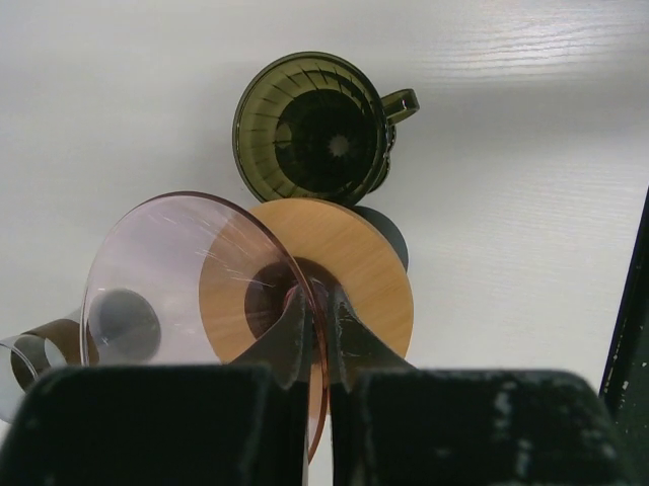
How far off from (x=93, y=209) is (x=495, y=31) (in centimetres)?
41.3

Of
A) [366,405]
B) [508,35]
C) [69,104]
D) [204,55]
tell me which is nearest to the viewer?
[366,405]

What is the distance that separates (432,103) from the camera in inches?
11.88

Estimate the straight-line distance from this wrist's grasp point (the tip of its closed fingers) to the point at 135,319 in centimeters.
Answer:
9.9

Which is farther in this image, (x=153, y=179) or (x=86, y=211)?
(x=86, y=211)

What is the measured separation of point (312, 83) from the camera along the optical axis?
0.275 metres

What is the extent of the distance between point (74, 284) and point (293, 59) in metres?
0.374

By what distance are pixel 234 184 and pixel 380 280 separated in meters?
0.220

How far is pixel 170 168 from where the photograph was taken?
383mm

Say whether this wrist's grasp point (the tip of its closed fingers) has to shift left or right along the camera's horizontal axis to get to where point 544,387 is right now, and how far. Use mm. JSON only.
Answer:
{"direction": "right", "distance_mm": 20}

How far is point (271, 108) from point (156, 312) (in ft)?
0.554

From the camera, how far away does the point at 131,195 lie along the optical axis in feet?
1.324

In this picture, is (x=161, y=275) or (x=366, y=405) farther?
(x=161, y=275)

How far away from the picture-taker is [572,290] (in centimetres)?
29.7

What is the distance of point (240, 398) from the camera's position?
0.033m

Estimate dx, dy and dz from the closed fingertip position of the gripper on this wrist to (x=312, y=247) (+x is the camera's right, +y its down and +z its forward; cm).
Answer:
(-0.6, -1.7, 4.6)

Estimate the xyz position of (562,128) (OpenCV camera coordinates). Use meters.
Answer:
(0.167, -0.084, 0.279)

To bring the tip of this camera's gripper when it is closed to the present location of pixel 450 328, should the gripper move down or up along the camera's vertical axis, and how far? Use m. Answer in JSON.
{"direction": "down", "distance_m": 0.051}

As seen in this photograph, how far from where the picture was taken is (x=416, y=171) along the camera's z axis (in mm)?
315

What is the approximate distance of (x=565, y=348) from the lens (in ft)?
1.006

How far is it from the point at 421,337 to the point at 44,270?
1.428 ft

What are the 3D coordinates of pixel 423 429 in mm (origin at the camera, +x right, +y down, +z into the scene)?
(7, 14, 31)

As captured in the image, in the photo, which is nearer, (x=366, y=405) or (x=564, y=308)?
(x=366, y=405)

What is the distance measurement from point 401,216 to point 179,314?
194mm

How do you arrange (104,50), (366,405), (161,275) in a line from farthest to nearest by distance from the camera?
(104,50) → (161,275) → (366,405)

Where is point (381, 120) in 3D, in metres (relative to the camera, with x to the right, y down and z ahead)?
(0.032, -0.075, 0.238)

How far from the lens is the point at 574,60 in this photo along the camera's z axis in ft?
0.885
